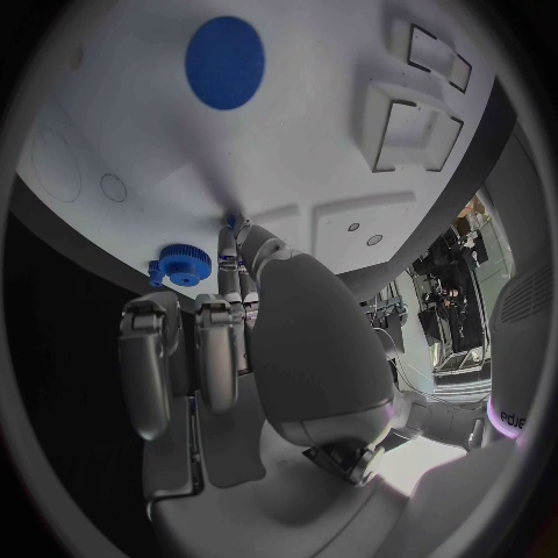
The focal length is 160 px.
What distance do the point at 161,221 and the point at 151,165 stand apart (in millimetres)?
51

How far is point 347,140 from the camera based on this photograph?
7.9cm

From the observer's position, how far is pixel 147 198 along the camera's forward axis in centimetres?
8.4

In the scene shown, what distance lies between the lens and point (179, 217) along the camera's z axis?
4.36 inches

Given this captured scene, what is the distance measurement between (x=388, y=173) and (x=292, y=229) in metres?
0.10

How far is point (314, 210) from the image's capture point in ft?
0.44

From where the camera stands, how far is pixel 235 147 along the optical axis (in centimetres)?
7.5

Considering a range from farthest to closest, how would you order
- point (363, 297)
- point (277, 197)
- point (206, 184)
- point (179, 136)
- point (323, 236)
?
point (363, 297) → point (323, 236) → point (277, 197) → point (206, 184) → point (179, 136)

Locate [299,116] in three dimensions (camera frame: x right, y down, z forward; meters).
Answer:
(0.012, -0.067, 0.064)

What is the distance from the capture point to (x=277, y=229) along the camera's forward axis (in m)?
0.14

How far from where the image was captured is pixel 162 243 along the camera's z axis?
0.13 metres

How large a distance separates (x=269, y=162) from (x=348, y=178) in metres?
0.06

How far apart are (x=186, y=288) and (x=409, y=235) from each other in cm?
36.0

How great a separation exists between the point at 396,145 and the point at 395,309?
1.51 metres

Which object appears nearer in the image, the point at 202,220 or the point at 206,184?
the point at 206,184

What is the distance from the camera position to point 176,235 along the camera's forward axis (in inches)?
4.98

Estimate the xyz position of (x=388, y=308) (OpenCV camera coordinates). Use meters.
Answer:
(1.007, 0.217, 1.164)

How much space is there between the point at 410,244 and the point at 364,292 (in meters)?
0.26

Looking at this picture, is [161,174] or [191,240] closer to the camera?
[161,174]

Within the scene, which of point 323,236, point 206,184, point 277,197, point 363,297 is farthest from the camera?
point 363,297

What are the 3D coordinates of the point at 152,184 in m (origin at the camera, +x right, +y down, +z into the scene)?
(-0.080, -0.049, 0.076)

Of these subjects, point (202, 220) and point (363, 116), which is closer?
point (363, 116)

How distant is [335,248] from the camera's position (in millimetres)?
183
